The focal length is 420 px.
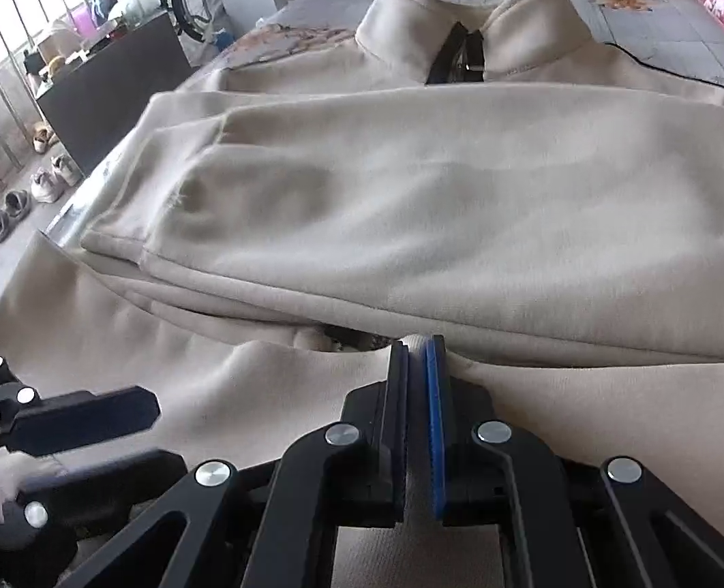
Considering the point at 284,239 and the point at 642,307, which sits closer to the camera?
the point at 642,307

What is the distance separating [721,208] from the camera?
131 millimetres

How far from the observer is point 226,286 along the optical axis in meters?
0.171

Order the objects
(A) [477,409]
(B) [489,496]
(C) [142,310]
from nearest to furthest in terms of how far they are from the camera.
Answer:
(B) [489,496] < (A) [477,409] < (C) [142,310]

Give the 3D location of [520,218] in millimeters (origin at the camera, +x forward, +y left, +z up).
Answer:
(166, -66, 31)

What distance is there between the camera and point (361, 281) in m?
0.154

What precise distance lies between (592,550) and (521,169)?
16.7cm

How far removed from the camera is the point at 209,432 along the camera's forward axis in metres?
0.139

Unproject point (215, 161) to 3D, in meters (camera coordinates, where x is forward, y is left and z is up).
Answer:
(0.219, 0.084, 0.072)

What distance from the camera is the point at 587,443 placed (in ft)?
0.327

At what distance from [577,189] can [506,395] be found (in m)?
0.105

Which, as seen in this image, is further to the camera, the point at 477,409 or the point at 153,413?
the point at 153,413

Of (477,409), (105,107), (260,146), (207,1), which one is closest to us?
(477,409)

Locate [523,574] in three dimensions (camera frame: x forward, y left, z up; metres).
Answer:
(0.047, -0.021, -0.040)

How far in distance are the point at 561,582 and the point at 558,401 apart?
0.074 m

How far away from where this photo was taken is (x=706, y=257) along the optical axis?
0.117 m

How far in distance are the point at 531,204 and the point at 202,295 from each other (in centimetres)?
15.0

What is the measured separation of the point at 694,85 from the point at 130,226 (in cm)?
38.1

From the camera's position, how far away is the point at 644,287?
120mm

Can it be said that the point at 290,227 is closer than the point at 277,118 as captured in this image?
Yes

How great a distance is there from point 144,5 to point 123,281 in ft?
4.904

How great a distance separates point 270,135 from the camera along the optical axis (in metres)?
0.234

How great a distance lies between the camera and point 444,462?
0.074m
